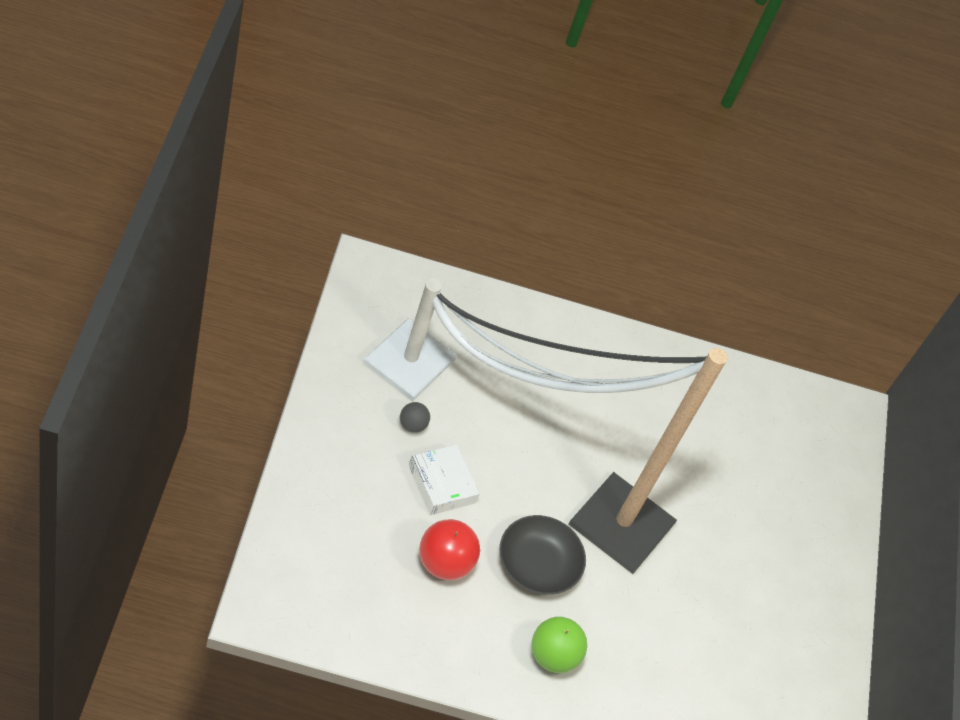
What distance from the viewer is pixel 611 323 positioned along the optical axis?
2549mm

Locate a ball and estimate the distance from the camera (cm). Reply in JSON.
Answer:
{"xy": [415, 417], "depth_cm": 233.1}

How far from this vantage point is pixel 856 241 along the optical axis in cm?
369.9

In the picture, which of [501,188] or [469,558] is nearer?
[469,558]

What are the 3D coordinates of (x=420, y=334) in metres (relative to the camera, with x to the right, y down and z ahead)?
(-0.083, -0.035, 2.356)

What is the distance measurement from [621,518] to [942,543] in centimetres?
42.7

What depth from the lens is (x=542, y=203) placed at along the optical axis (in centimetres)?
356.8

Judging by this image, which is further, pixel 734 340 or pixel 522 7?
pixel 522 7

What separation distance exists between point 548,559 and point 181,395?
832 millimetres

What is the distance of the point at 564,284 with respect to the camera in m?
3.456

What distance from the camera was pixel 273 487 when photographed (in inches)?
89.26

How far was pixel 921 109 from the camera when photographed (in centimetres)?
398.6

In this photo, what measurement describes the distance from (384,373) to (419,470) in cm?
17.0

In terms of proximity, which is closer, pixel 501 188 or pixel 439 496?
pixel 439 496

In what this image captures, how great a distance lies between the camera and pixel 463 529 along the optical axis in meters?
2.209

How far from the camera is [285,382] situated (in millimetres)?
3178

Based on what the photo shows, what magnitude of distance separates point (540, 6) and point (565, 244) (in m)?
0.699

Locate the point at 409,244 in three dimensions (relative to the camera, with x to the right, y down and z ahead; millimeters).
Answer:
(-143, -234, 3429)
